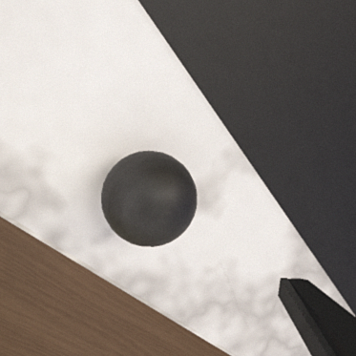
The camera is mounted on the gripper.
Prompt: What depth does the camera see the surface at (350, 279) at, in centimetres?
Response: approximately 17.6 cm

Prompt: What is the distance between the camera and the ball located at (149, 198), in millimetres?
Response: approximately 102 mm

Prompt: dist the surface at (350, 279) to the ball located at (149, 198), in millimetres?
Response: approximately 112 mm

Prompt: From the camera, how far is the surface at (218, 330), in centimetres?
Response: approximately 15.9 cm

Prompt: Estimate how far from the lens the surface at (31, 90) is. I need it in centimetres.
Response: approximately 10.6 cm

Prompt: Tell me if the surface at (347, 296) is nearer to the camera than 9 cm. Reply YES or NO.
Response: NO

